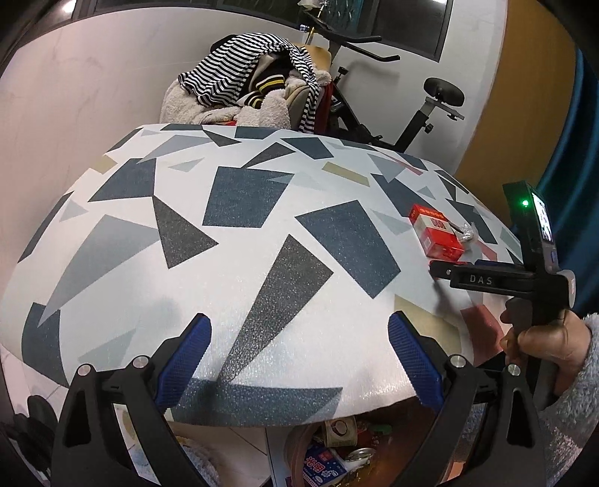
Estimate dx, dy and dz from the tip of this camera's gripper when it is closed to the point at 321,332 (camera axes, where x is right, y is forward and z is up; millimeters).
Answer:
(18, 36, -29)

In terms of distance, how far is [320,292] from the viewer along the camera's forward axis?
0.637 ft

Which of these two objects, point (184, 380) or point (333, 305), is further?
point (333, 305)

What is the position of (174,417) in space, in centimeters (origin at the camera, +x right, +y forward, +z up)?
(-8.1, 10.4, -11.0)

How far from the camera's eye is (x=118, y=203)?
0.740 feet

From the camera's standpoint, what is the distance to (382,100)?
1.098 meters

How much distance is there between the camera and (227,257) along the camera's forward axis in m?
0.203

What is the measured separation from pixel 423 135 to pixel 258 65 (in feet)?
3.179

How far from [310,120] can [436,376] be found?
83.1 cm

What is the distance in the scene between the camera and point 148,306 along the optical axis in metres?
0.150

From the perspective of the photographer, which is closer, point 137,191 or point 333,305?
point 333,305

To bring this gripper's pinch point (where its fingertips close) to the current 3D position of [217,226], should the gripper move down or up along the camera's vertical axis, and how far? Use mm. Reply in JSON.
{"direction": "up", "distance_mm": 58}

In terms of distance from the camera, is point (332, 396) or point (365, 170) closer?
point (332, 396)

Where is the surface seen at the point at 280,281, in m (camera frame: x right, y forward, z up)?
(-0.014, 0.196, -0.027)

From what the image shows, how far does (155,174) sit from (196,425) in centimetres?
32.7

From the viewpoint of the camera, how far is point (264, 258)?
0.691 feet

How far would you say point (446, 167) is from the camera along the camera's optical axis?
1.071 meters

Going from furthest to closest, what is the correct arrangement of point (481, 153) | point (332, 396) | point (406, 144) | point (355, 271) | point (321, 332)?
point (406, 144) → point (481, 153) → point (355, 271) → point (321, 332) → point (332, 396)

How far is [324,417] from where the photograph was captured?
0.414 ft

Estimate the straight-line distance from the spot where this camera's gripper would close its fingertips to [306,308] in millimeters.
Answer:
51

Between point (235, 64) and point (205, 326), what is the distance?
2.965 ft

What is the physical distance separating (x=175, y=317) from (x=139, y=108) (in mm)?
1011

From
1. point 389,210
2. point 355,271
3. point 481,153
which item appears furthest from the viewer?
point 481,153

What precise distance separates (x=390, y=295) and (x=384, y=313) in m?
0.023

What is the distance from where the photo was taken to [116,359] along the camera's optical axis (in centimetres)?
11.3

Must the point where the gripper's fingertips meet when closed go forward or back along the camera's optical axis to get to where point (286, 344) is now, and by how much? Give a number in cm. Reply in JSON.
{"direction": "forward", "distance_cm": 2.5}

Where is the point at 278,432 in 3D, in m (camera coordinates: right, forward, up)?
(-0.044, 0.399, -0.417)
